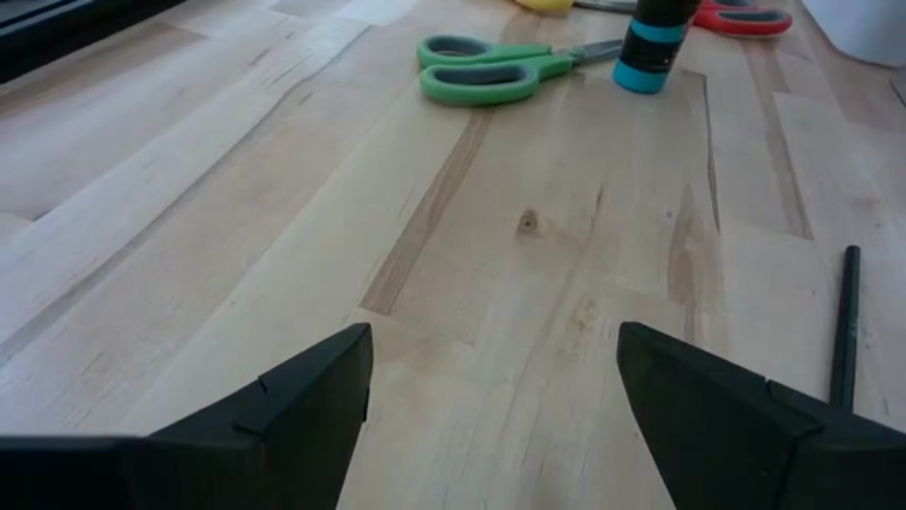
To place the teal paint bottle at the green scissors, the robot would have to move it horizontally to the left in the image.
Gripper direction (vertical, image) to get closer to the green scissors: up.
